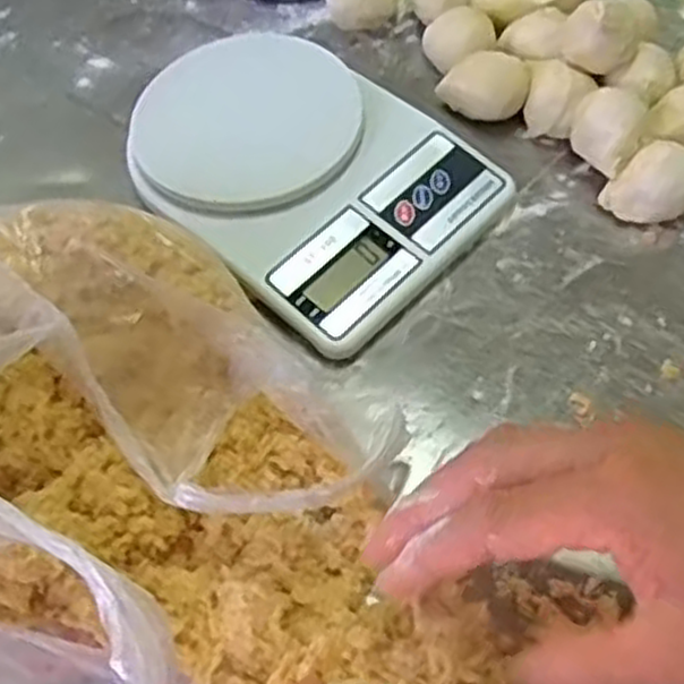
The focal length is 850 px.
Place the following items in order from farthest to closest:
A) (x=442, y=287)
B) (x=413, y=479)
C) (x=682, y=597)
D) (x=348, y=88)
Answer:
(x=348, y=88) > (x=442, y=287) > (x=413, y=479) > (x=682, y=597)

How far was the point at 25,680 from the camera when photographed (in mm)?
336

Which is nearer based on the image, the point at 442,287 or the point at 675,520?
the point at 675,520

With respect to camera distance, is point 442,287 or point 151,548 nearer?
point 151,548

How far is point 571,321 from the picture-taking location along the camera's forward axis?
45.4cm

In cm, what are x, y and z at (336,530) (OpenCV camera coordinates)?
(-0.2, 8.4, 38.3)

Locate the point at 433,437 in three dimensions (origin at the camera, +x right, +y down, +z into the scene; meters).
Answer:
(0.045, 0.048, 0.425)

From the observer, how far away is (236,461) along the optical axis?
39.7 cm

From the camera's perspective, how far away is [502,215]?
0.485 metres

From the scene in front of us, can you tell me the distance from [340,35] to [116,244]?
269 millimetres

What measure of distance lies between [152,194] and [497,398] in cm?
22.8

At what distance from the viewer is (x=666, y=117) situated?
1.601 ft

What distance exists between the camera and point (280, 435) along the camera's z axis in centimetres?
40.5

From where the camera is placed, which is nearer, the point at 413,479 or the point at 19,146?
the point at 413,479

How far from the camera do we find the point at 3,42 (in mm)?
607

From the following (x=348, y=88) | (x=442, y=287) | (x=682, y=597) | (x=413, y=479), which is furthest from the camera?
(x=348, y=88)

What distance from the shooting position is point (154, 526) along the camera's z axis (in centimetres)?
37.8

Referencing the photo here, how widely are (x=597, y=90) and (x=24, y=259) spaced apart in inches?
12.76

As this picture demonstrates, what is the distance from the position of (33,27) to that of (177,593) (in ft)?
1.451

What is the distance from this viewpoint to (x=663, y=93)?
1.624ft

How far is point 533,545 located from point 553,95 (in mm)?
317

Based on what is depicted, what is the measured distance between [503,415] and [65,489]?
21.1cm

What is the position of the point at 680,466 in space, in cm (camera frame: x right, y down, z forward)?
(10.6, 3.9, 26.6)
